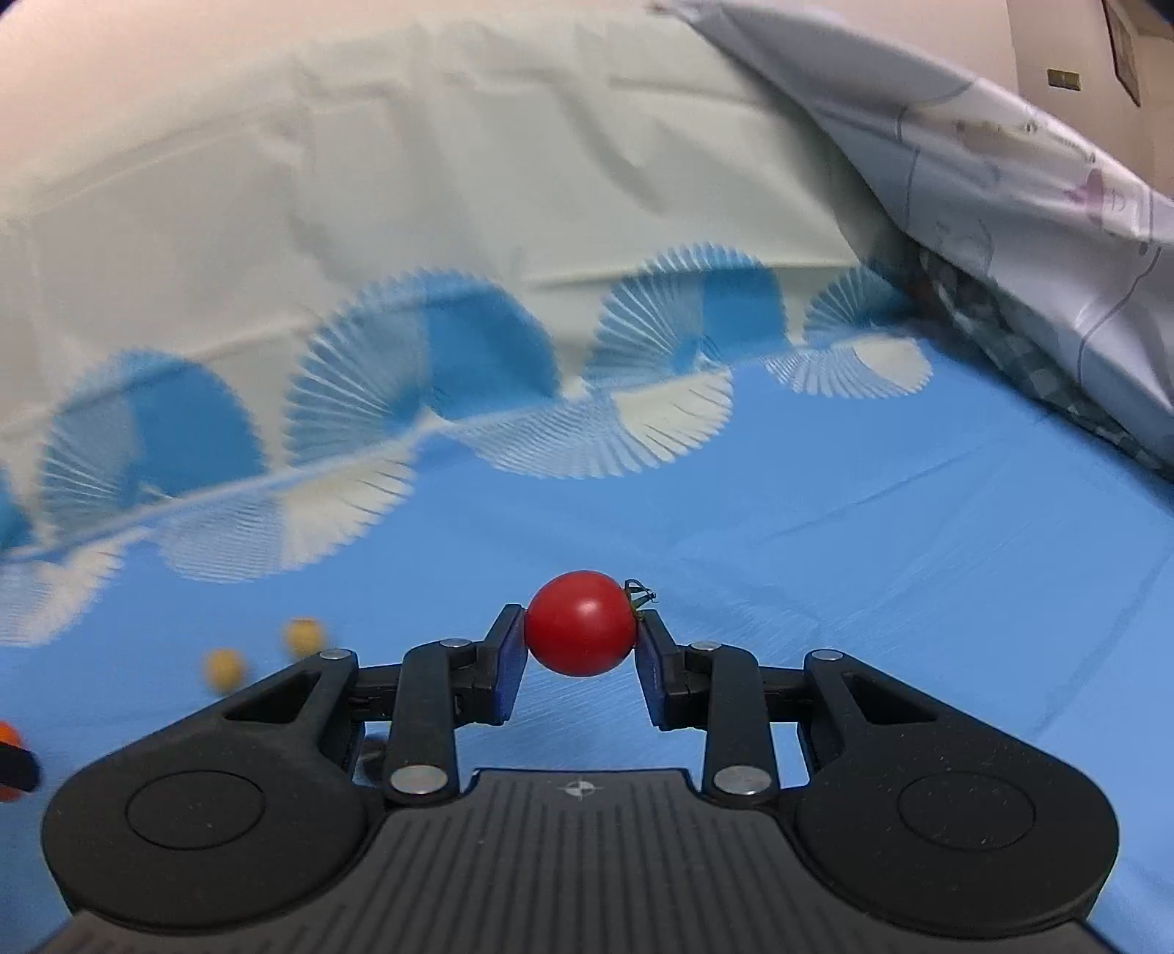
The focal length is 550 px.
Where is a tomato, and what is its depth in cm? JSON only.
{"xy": [580, 621], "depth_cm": 12.9}
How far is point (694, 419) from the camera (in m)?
0.484
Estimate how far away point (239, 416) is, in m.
0.436
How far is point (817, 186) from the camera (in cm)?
56.3
